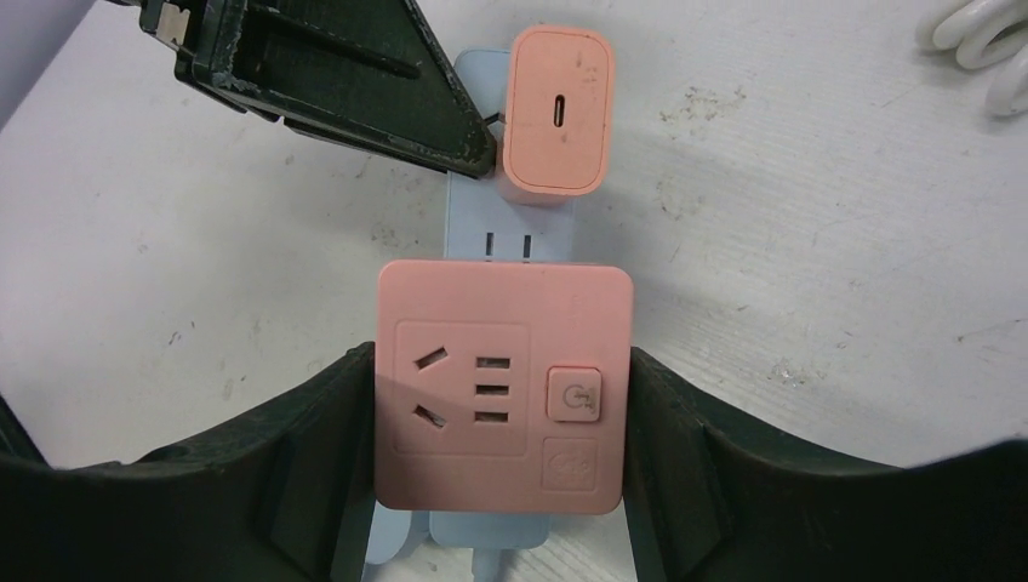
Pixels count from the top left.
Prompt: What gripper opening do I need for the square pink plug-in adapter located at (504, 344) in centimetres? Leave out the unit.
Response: 5.6

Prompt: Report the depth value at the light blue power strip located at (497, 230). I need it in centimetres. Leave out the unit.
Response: 17.8

